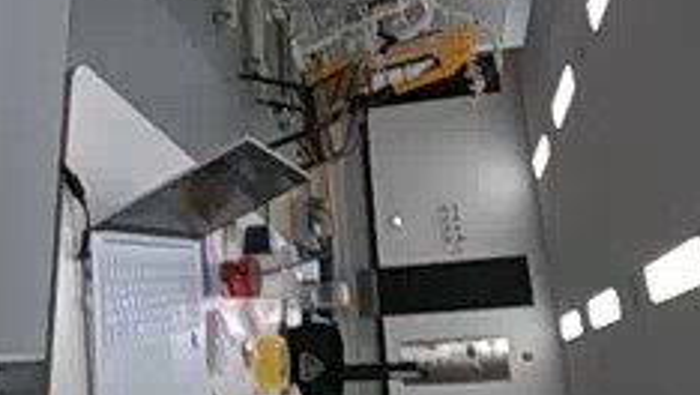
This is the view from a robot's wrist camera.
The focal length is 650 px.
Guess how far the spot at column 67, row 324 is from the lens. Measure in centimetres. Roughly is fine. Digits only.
72
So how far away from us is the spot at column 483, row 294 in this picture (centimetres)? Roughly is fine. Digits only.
840
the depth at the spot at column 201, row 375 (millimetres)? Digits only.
1068
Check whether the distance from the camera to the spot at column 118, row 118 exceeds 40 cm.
Yes.
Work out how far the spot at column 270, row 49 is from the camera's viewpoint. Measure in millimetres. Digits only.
4751
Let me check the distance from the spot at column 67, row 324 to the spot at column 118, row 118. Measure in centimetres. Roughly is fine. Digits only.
31
